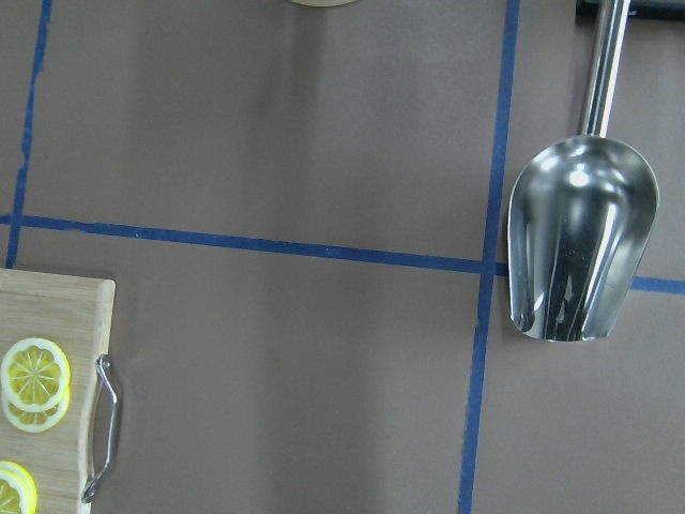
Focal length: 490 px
**Point (424, 81) closer than 300 millimeters to the lens?**
no

**Please tell me the depth of point (165, 164) as seen from the camera. Reply in plain English.**
The camera is 418 millimeters from point (165, 164).

**How far is point (653, 270) to point (128, 447)? Reply in plain English.**
About 437 millimeters, straight-line.

**What distance is point (113, 50) from the camera at? Reply in plain English.**
Approximately 429 millimeters.

**Camera distance of point (488, 131)? Reply in plain English.**
Point (488, 131) sits about 390 millimeters away.

**Find the depth of point (128, 447). Reply in plain English.**
Point (128, 447) sits about 408 millimeters away.

**Distance of point (653, 270) from the lens? Reply in plain English.**
I'd estimate 371 millimeters.

**Quick one: depth of point (577, 167)? Reply in plain English.**
I'd say 342 millimeters.

